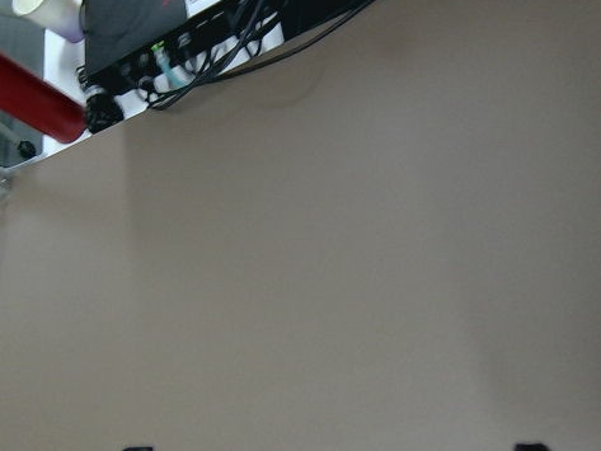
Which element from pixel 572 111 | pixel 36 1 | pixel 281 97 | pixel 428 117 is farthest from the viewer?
pixel 36 1

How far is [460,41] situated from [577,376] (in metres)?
0.295

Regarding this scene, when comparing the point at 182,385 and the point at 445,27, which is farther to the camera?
the point at 445,27

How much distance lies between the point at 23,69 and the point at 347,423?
0.566 meters

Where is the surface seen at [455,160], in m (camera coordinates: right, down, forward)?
(0.119, -0.050, 0.459)

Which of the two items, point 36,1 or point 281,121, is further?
point 36,1

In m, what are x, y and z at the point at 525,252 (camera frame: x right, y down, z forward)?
(0.157, 0.019, 0.416)

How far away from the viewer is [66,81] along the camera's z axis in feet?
2.648

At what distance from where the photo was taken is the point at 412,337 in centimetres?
42.0

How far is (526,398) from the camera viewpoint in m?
0.376

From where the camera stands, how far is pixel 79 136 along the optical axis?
751mm

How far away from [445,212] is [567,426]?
0.550 ft

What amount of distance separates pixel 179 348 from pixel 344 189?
0.191 m

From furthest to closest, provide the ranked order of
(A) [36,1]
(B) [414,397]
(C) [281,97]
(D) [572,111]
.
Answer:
(A) [36,1] > (C) [281,97] > (D) [572,111] > (B) [414,397]

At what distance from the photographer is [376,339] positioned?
42.8cm

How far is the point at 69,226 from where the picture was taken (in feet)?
1.923

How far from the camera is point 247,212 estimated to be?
525 millimetres

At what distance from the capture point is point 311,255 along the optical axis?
47.9 cm

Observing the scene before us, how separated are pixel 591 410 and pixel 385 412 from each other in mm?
127

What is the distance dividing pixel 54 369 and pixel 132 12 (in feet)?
1.285

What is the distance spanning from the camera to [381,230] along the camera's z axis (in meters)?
0.465

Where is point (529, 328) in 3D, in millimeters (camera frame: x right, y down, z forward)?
(152, 69, 395)

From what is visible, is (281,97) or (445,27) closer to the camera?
(445,27)
